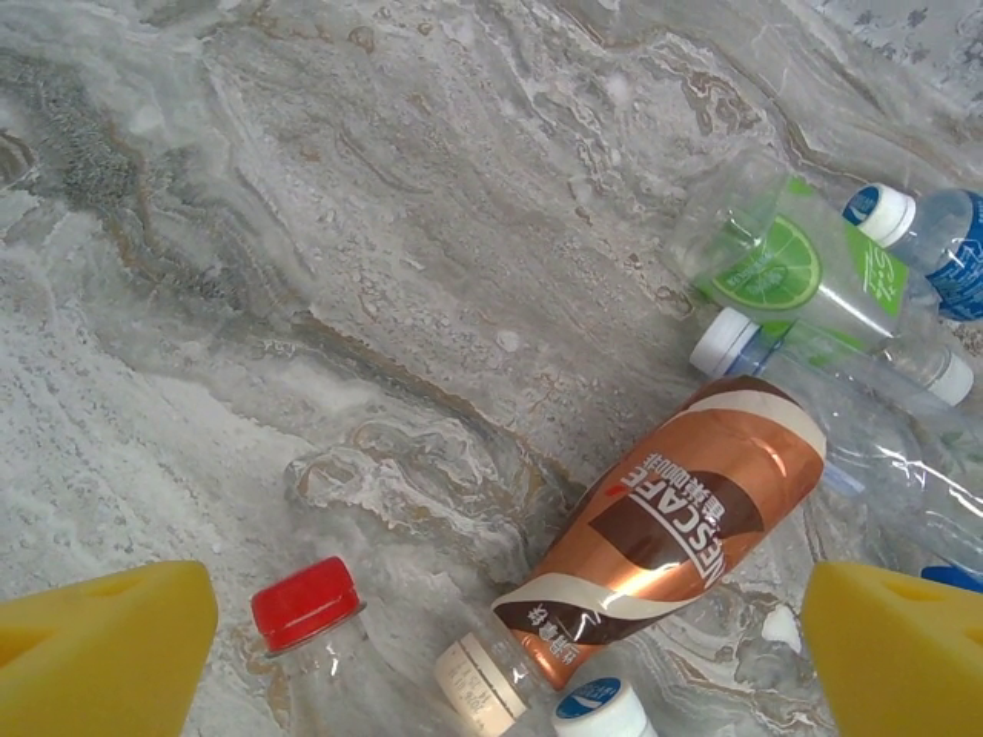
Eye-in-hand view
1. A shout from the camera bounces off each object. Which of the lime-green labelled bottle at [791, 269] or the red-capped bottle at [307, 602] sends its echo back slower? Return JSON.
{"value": "the lime-green labelled bottle"}
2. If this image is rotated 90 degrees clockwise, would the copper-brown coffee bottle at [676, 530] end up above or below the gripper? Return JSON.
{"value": "below"}
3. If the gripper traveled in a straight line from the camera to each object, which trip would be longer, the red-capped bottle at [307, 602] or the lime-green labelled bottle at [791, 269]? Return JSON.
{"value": "the lime-green labelled bottle"}
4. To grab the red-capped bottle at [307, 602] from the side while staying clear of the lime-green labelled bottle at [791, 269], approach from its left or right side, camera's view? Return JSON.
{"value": "left"}
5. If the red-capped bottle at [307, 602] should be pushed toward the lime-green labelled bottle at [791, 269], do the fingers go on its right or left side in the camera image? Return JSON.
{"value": "left"}
